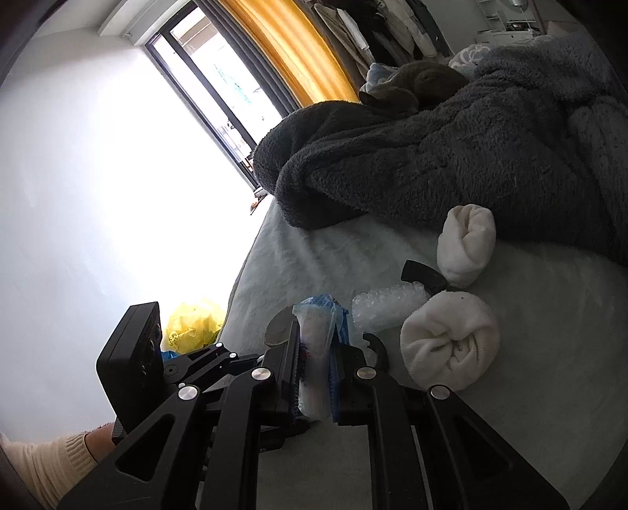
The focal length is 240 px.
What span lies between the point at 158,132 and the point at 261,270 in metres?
1.800

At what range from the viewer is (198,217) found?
5.097 feet

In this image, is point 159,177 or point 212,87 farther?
point 212,87

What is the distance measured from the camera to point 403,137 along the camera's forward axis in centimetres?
26.6

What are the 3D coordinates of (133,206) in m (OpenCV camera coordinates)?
(-1.033, -0.336, 1.067)

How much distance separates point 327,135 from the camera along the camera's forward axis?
13.20 inches

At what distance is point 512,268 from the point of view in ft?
0.527

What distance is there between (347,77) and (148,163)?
1546 mm

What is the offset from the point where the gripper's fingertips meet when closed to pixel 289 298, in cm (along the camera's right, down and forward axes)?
(-3.0, 0.4, 15.5)

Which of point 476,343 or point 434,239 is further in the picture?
point 434,239

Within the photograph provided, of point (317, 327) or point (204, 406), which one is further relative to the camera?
point (317, 327)

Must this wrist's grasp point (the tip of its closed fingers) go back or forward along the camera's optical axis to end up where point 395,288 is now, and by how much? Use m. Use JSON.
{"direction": "forward", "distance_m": 0.061}

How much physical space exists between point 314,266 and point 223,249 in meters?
1.540

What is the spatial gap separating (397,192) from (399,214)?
2.5 cm

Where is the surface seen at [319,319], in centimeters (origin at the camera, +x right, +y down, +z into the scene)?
(0.3, 2.3, 10.0)

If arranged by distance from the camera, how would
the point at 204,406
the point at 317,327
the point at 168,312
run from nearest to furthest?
1. the point at 204,406
2. the point at 317,327
3. the point at 168,312

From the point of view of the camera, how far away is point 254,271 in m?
0.377

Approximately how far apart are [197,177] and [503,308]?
1.988 m

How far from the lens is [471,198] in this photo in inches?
7.32

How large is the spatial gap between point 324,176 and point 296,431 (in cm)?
26.9

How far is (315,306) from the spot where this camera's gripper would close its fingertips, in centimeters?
3.1

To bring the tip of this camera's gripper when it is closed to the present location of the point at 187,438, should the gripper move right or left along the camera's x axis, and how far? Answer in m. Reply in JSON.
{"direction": "left", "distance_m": 0.036}

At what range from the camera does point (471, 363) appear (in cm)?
10.9

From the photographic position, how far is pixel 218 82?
166.5cm

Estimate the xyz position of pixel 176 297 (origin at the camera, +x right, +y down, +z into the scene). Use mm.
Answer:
(-769, 180, 1185)

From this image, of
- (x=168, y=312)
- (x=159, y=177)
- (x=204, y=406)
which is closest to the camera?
(x=204, y=406)

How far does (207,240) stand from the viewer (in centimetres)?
156.4
